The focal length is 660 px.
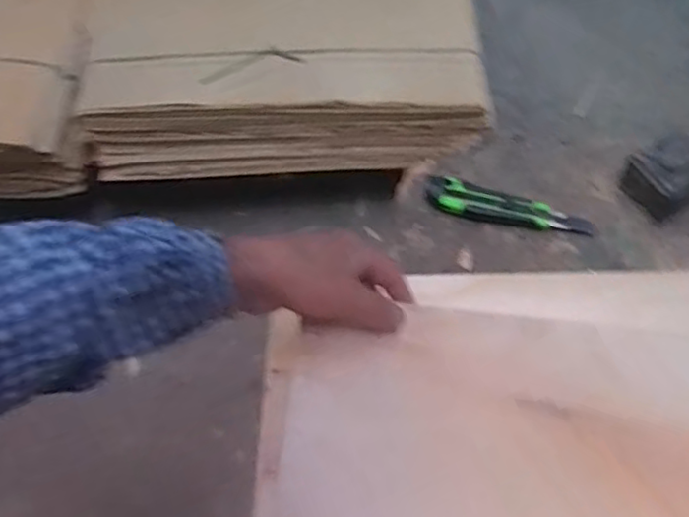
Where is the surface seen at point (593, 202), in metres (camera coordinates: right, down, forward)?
(0.294, -0.066, 0.740)

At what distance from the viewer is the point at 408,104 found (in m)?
1.410

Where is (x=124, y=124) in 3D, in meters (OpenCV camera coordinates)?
(-0.419, -0.270, 1.442)

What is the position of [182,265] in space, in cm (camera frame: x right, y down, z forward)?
(-9.8, 0.3, 45.8)

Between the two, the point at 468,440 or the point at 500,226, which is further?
the point at 500,226

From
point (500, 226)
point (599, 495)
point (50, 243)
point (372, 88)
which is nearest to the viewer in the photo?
point (50, 243)

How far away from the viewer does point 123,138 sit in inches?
57.33

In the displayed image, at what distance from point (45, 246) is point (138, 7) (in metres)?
1.243

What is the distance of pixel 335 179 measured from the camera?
1.527 meters

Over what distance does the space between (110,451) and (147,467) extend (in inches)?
3.61

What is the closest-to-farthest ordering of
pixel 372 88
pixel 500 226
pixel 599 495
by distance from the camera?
1. pixel 599 495
2. pixel 500 226
3. pixel 372 88

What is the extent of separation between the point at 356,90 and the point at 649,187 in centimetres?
83.7

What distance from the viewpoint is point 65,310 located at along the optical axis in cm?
43.2

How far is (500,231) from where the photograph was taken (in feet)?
2.408

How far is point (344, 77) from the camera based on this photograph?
4.665 feet

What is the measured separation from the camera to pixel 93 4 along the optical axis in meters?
1.523

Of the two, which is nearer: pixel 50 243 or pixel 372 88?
pixel 50 243

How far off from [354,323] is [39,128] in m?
1.148

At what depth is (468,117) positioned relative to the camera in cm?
142.0

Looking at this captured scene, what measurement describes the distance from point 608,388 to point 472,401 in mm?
120

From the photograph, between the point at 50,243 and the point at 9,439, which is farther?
the point at 9,439

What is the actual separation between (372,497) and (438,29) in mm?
1293

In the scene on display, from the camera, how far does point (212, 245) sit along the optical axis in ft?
1.530
